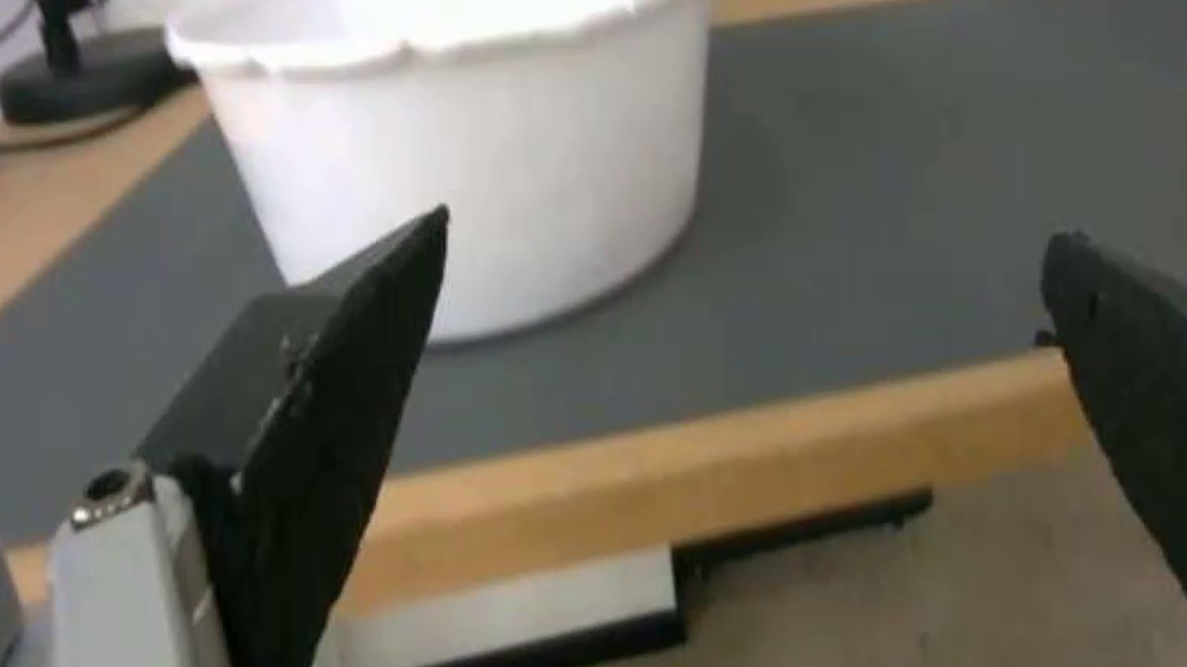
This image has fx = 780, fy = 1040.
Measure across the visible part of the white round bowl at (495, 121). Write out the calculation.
Actual size ≈ 18.7 cm
Edge pixels: (253, 206), (708, 48)
Size in the image = sqrt((708 - 253)^2 + (206 - 48)^2) = 482 px
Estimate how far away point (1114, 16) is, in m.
0.555
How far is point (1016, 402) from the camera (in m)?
0.264
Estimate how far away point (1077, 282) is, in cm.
11.1
